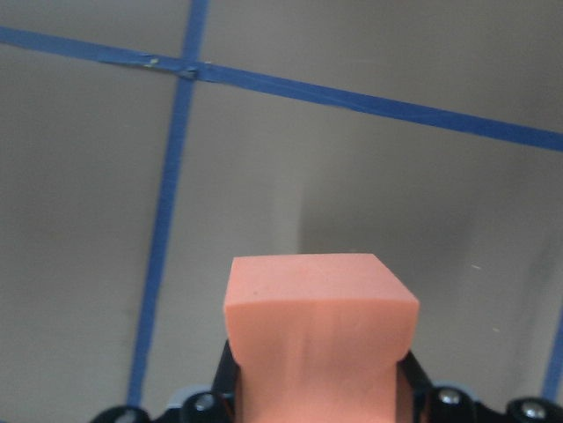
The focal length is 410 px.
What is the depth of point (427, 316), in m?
0.241
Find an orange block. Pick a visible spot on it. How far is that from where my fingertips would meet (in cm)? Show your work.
Where the fingertips would meet: at (313, 360), depth: about 16.0 cm
Orange block: at (321, 325), depth: about 12.8 cm
Ahead = object depth - fingertip depth = 12.8 - 16.0 = -3.2 cm
Right of the fingertips: about 0.0 cm
Down from the fingertips: about -2.3 cm
Total distance = sqrt(ahead^2 + right^2 + down^2) = sqrt((-3.2)^2 + 0.0^2 + (-2.3)^2) = 3.9 cm
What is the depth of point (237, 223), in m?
0.240
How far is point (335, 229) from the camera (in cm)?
23.8
